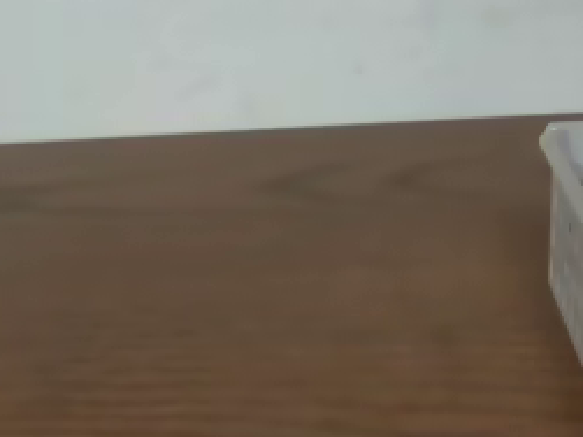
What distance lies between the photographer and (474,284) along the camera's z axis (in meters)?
0.414

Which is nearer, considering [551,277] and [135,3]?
[551,277]

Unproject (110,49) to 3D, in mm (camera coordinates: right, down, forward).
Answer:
(-133, -125, 589)

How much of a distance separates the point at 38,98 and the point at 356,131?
0.811ft

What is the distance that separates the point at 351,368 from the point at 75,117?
35.4 cm

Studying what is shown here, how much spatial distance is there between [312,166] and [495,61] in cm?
16.6

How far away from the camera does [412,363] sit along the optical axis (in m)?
0.362

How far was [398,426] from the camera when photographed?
1.074 feet

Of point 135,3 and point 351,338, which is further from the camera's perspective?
point 135,3

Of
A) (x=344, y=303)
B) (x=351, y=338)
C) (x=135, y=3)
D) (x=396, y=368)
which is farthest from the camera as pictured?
(x=135, y=3)

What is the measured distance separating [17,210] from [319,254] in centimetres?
22.0

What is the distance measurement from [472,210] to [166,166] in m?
0.230

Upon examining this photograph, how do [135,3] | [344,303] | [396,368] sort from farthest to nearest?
[135,3] > [344,303] > [396,368]

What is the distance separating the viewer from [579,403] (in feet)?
1.074

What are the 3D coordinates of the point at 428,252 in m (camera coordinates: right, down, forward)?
(0.083, 0.020, 0.446)

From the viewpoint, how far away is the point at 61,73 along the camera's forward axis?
1.968 feet

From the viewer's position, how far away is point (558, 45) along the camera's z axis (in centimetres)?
57.0

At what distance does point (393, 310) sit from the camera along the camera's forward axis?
0.401 m

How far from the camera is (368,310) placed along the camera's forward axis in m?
0.403

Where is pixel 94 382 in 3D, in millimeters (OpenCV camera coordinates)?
(-95, 80, 373)

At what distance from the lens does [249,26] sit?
1.886 ft

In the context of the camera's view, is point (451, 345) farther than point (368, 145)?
No

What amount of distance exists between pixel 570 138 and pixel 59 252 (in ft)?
1.017
